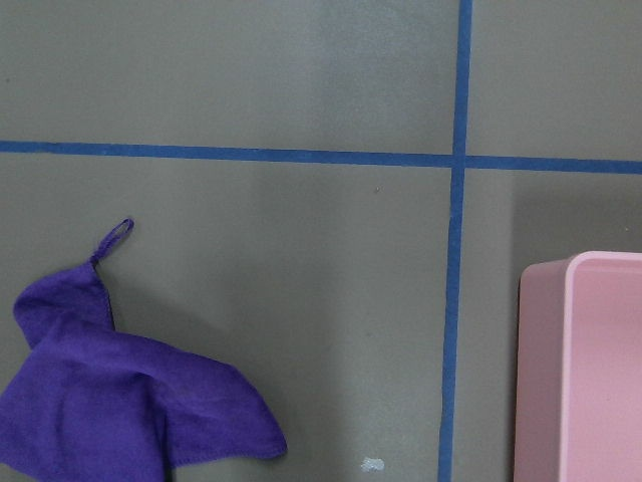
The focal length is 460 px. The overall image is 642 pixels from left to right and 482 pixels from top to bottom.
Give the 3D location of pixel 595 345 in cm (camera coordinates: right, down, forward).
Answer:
(20.4, 8.0, 34.6)

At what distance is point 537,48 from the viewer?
1.182ft

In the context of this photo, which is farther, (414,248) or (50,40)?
(50,40)

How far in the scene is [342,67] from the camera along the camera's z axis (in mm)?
373

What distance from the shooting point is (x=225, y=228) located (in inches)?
14.90

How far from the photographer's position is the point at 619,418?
34.3 cm

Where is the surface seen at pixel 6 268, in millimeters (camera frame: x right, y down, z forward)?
(-270, 25, 396)

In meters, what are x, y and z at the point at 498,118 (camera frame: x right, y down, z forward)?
(0.137, -0.094, 0.361)

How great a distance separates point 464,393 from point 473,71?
0.25 metres

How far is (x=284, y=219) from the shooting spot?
0.37 meters

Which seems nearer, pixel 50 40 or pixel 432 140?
pixel 432 140

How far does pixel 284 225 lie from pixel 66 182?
0.624ft

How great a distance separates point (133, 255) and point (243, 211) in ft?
0.33

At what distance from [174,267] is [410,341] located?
0.20 m

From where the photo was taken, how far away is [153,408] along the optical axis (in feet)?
1.18

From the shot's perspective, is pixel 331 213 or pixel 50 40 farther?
pixel 50 40

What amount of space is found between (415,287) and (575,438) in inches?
6.35

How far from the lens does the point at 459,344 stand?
1.176 ft

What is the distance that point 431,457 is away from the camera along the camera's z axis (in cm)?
35.7

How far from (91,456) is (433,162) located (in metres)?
0.34

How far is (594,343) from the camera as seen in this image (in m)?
0.35
